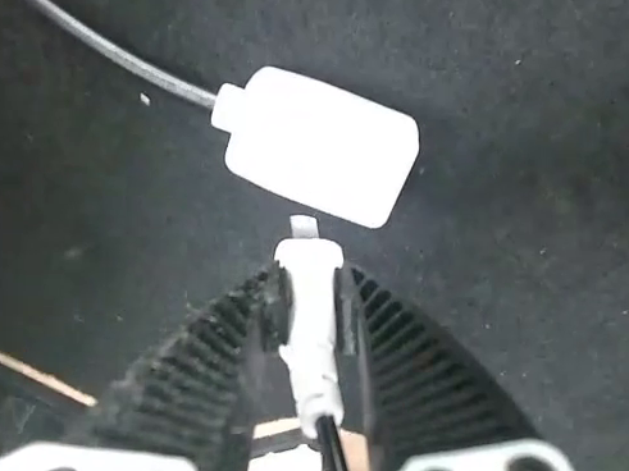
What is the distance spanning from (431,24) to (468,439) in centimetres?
10.9

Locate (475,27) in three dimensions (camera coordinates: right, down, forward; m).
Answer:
(0.043, -0.055, 0.151)

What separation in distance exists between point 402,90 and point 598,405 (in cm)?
14.7

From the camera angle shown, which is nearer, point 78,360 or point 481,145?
point 481,145

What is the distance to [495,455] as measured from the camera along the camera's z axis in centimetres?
7.8

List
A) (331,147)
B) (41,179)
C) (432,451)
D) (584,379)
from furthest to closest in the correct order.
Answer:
(584,379) → (41,179) → (331,147) → (432,451)

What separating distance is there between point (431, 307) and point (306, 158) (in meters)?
0.078

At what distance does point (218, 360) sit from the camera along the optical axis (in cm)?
10.0

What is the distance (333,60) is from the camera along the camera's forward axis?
0.159 meters

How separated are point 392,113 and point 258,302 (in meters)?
0.071

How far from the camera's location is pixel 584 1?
144 millimetres

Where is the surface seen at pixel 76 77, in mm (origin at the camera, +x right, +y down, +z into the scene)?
(-69, -46, 170)

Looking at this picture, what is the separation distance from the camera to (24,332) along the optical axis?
8.93 inches

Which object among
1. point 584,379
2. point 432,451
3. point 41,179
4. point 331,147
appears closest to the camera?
point 432,451

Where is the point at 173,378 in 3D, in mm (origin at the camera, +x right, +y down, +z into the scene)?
(-23, 23, 97)

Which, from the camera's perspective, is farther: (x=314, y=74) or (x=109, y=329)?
(x=109, y=329)

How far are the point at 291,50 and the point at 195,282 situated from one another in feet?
0.293

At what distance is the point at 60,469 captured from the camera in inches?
3.11

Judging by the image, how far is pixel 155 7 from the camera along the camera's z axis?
6.17 inches

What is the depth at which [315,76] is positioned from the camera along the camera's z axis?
0.162m

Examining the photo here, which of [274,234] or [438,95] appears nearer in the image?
[438,95]

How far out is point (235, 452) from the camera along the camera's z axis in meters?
0.094

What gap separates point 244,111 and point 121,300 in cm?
9.4
